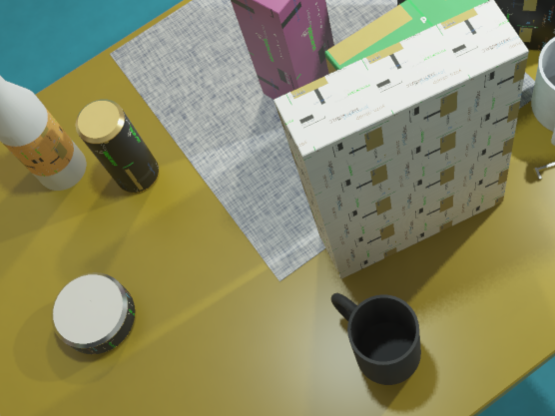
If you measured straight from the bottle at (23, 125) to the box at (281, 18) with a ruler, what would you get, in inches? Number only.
12
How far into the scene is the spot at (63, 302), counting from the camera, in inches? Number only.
38
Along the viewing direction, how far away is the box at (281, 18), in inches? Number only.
34
